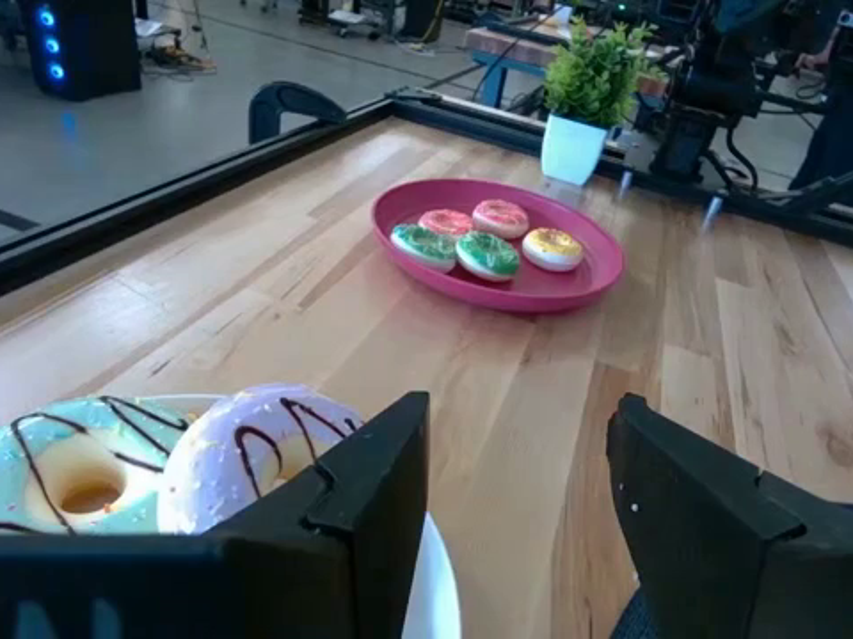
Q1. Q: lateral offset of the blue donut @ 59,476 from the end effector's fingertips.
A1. Left 12.8 cm

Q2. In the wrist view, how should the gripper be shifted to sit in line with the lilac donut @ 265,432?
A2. Left 6.4 cm, down 2.0 cm

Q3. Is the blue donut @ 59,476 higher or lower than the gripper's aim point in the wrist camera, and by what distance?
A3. Down 3.9 cm

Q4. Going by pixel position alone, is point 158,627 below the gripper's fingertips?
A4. Yes

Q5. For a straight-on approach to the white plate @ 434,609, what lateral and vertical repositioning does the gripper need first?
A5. Left 2.5 cm, down 10.2 cm

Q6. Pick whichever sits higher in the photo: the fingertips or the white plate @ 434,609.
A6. The fingertips

